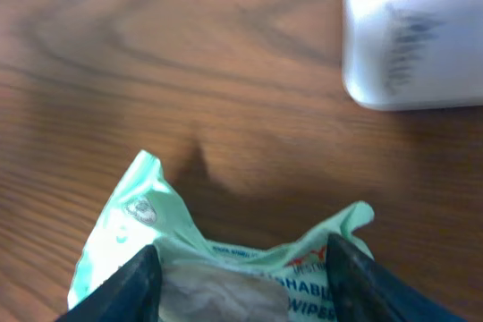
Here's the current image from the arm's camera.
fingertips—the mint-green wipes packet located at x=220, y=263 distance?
approximately 0.2 in
